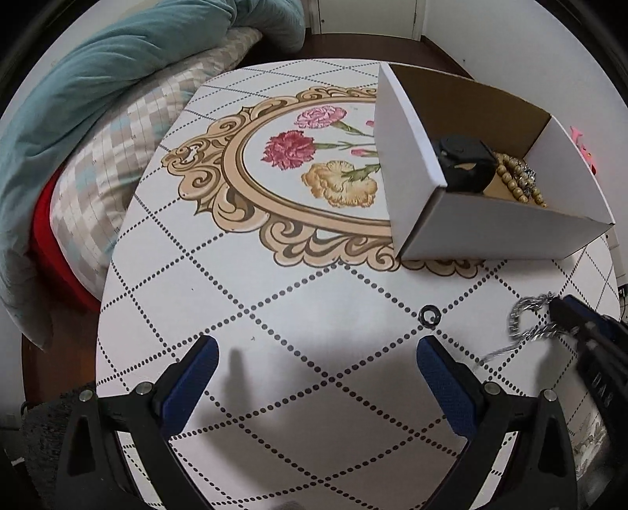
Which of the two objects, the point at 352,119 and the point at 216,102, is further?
the point at 216,102

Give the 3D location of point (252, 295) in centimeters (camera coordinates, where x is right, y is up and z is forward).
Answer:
(-3.8, -1.7, 14.1)

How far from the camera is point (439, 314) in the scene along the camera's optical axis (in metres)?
0.127

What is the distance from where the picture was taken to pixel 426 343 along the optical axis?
102 millimetres

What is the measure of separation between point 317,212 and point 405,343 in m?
0.100

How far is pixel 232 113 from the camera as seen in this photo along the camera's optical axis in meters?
0.210

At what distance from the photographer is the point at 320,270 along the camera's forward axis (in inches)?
5.65

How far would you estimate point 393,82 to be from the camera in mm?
103

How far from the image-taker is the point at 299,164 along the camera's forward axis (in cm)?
17.3

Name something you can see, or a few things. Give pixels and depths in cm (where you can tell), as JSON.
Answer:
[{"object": "small black ring", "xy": [429, 314]}, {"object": "teal duvet", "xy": [98, 90]}, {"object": "round table", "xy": [274, 294], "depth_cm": 14.1}, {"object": "floral medallion", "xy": [314, 165], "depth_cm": 17.2}]

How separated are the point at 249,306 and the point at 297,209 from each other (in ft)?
0.234

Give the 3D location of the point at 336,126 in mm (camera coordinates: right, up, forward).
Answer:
(17, 125, 188)

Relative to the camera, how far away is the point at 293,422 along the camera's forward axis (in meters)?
0.115

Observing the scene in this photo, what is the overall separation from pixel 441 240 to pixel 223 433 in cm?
16.8

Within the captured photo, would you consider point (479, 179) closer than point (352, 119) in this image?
Yes

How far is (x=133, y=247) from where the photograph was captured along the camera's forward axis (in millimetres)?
161

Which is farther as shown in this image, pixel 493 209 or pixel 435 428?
pixel 435 428
